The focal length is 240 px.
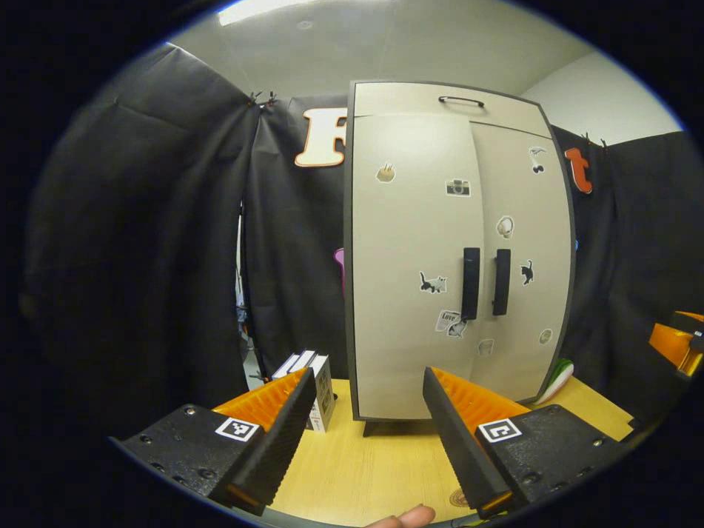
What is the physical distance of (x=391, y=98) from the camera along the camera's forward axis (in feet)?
1.356

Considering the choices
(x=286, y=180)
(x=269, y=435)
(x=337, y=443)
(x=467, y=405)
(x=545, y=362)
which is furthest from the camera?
(x=286, y=180)

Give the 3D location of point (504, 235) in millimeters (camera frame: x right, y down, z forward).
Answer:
(297, -65, 392)

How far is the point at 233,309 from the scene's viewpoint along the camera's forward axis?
72.6 centimetres

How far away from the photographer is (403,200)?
1.314 feet

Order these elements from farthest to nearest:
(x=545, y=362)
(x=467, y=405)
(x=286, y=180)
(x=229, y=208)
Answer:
(x=286, y=180) > (x=229, y=208) > (x=545, y=362) > (x=467, y=405)

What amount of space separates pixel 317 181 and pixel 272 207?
0.189 metres

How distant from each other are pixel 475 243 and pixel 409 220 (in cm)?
12.9

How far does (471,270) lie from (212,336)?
0.766m

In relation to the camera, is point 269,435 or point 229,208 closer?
point 269,435

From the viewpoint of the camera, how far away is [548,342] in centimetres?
38.0

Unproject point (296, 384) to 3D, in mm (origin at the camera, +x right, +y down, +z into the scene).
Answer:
(-34, 80, 120)

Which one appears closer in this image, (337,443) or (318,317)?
(337,443)

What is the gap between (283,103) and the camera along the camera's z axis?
776 millimetres

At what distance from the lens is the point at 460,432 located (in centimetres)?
6.5

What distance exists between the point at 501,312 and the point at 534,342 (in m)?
0.151

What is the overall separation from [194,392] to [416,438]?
0.718 m

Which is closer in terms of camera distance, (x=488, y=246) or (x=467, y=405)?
(x=467, y=405)

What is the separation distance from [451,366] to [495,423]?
0.405 m

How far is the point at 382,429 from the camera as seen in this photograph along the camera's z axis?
542mm

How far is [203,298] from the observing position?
63.4 centimetres

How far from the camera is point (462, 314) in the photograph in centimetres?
38.5

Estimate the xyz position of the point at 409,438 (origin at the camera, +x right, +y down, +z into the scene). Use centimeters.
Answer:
(14.9, 56.8, 49.0)
